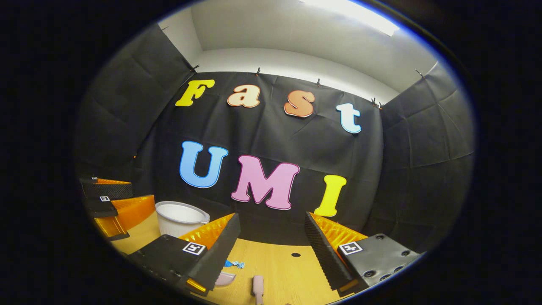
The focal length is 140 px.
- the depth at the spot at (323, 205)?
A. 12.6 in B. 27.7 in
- B
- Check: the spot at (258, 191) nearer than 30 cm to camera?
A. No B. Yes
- A
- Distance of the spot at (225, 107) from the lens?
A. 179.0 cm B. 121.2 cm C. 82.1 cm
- C
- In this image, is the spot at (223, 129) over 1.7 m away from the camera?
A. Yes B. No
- B
